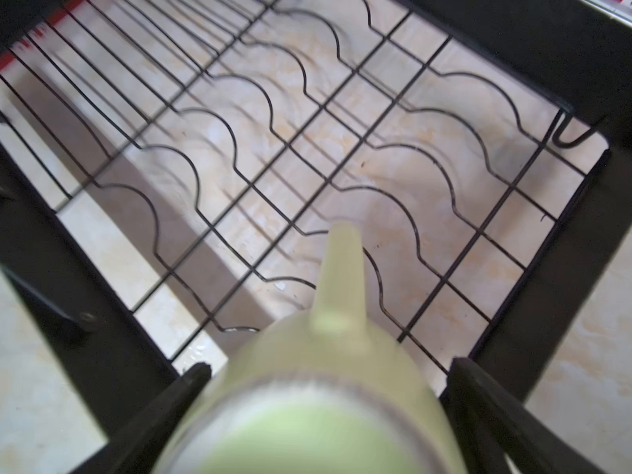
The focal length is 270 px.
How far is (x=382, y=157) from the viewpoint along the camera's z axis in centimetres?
17.8

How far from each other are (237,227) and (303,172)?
0.058 meters

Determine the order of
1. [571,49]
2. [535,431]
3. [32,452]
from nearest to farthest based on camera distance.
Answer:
[535,431], [571,49], [32,452]

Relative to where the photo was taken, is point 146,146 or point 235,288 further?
point 146,146

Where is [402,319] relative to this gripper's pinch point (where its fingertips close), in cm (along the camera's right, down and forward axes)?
(4.8, -0.2, 6.6)

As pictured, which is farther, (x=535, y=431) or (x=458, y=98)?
(x=458, y=98)

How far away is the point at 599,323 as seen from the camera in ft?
0.522

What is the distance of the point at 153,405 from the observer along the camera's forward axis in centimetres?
7.5

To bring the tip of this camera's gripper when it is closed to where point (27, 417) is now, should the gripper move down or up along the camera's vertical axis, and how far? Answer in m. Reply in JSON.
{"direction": "down", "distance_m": 0.058}

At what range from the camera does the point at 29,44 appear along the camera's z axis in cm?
24.3

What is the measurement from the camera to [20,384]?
186 millimetres

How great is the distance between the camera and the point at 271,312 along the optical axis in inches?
6.81

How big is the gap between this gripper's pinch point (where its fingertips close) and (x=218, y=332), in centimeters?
10.5

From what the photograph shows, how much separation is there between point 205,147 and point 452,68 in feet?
0.610

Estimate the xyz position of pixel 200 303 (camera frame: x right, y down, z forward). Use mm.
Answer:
(-75, 40, 177)

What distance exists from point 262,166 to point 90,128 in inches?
5.01

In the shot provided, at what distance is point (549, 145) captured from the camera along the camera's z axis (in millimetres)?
165

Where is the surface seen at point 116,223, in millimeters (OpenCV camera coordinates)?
(-142, -9, 197)

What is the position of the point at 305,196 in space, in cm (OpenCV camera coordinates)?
(-0.7, -2.6, 18.2)

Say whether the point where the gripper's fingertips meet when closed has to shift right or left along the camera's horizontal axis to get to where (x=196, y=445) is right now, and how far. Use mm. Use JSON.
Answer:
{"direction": "left", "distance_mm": 31}

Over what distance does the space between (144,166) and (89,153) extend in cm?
4.7

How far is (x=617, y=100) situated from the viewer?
14.3 centimetres

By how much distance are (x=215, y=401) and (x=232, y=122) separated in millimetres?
184

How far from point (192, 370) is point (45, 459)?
175mm

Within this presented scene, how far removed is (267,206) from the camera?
185 mm

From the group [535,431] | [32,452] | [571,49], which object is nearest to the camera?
[535,431]
